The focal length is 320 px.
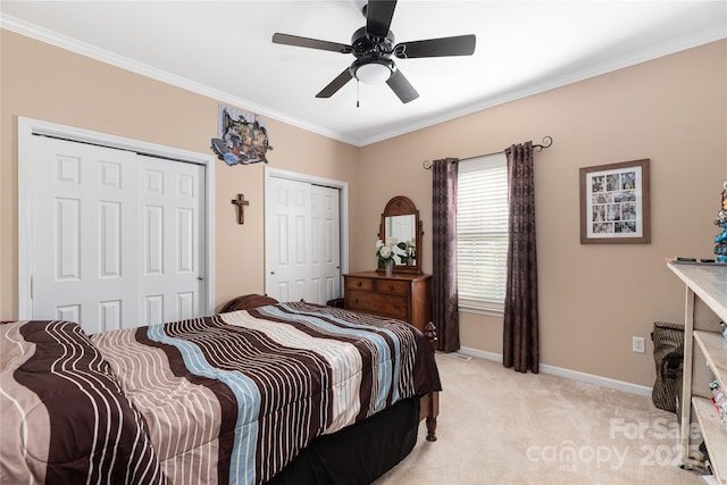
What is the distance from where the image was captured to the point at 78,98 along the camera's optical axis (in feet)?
7.97

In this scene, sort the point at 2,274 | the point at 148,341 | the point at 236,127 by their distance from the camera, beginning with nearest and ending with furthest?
the point at 148,341
the point at 2,274
the point at 236,127

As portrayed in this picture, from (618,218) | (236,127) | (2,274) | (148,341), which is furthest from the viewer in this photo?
(236,127)

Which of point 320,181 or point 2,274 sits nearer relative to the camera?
point 2,274

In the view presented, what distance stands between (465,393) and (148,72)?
12.4ft

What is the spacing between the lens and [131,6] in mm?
2031

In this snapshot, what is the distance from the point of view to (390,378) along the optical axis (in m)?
1.70

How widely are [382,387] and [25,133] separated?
9.42 feet

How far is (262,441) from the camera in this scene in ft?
3.81

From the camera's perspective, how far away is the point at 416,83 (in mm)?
3023

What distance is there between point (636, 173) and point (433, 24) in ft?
6.50

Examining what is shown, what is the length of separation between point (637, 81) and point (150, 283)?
4.39 meters

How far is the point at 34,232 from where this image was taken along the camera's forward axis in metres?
2.26

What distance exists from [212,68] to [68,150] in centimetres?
126

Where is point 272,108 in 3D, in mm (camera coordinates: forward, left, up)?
(3564, 1006, 1474)

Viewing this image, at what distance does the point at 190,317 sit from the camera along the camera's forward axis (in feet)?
10.1

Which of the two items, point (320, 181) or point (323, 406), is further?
point (320, 181)

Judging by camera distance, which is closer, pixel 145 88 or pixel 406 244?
pixel 145 88

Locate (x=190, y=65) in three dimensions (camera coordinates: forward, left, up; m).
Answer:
(2.72, 1.45, 1.49)

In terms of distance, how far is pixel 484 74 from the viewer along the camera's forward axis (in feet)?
9.38

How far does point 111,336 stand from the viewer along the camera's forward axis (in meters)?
1.82

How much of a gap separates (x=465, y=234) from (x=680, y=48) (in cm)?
220

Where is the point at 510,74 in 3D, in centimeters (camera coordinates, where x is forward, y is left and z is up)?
(286, -130, 148)
